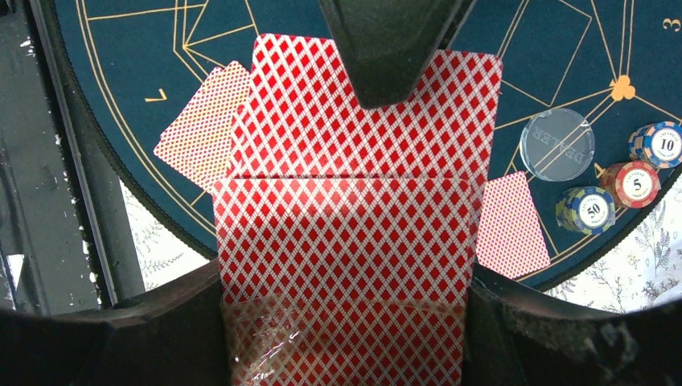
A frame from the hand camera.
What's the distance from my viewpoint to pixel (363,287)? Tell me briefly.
It's 87 mm away.
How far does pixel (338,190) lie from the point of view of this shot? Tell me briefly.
Its depth is about 83 mm.
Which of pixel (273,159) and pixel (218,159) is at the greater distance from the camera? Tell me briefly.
Pixel (218,159) sits farther back.
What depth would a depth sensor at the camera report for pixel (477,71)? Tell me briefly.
About 82 mm from the camera.
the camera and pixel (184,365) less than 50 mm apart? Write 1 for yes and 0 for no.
0
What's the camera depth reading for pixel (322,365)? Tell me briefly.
Its depth is about 90 mm.
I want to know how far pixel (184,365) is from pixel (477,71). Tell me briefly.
I get 92 mm.
